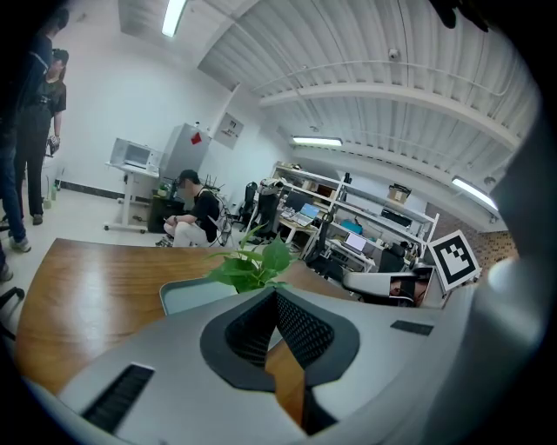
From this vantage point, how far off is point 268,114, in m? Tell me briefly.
The estimated depth of point 268,114 from the camera is 2.766 m.
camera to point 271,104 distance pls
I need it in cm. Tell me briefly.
From the lens, point 271,104 is about 225.5 cm away.
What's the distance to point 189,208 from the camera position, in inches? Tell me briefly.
The camera is separated from point 189,208 by 66.4 in.
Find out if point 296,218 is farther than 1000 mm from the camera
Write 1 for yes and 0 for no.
1
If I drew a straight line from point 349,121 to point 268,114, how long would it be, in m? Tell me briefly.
Point 268,114 lies at a distance from point 349,121 of about 1.928 m.
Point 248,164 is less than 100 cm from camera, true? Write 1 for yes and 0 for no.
0
